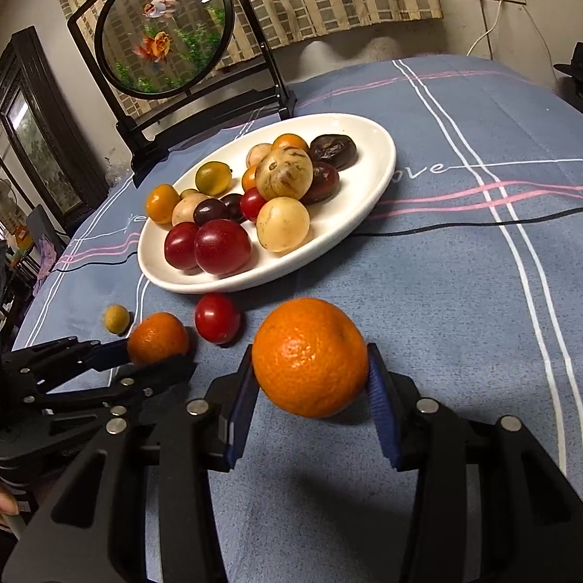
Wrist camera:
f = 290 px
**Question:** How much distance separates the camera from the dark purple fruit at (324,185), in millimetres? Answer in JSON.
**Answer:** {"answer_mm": 222}

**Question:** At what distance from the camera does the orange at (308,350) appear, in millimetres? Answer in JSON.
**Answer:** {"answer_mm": 93}

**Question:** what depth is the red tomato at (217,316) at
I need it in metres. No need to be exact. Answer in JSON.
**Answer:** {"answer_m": 0.17}

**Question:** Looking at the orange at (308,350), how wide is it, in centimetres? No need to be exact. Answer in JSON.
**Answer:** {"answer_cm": 4}

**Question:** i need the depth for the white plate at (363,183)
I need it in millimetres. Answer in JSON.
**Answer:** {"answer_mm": 228}

